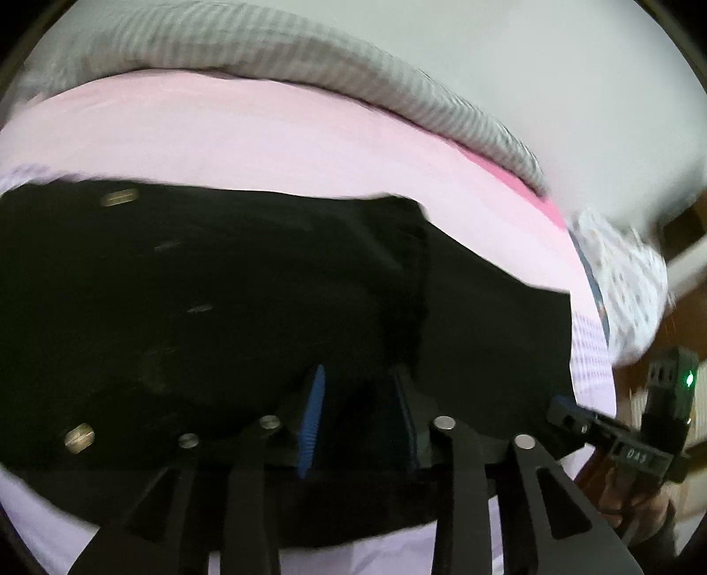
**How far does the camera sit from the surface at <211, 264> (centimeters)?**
Approximately 12.6 centimeters

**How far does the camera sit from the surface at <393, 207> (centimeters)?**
Approximately 20.1 centimeters

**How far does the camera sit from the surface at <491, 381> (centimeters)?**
Approximately 18.0 centimeters

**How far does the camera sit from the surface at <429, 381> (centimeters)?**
Approximately 15.7 centimeters

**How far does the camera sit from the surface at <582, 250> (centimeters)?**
Approximately 64.3 centimeters

